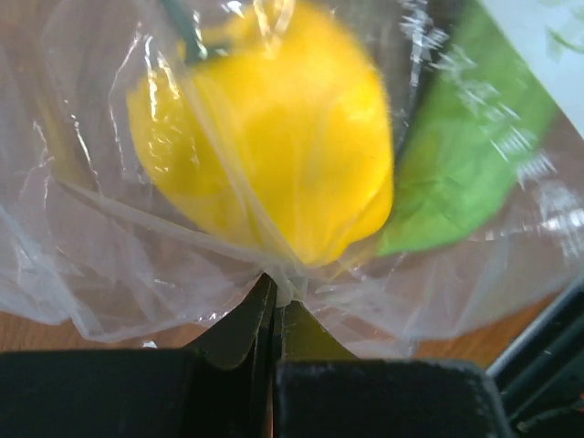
Input: At what distance from the camera does the spot at (227, 100) appear?
Output: 13 cm
Input: How far back from the lens is the spot at (334, 344)?
Output: 8 cm
Input: Give me the depth of the spot at (195, 387).
Output: 4 cm
Input: Estimate the distance from the camera to the spot at (474, 132).
Output: 16 cm
Input: From the spot at (334, 344), how far is the spot at (36, 217)?
Output: 16 cm
Input: Any idea how far the spot at (4, 227) is from the spot at (89, 91)?
Output: 8 cm
Input: How far away does the spot at (4, 227) sit from the point where this was shot?
Output: 16 cm
Input: Can you tell if the spot at (89, 91) is more than 10 cm away from the camera? True or false?
Output: true
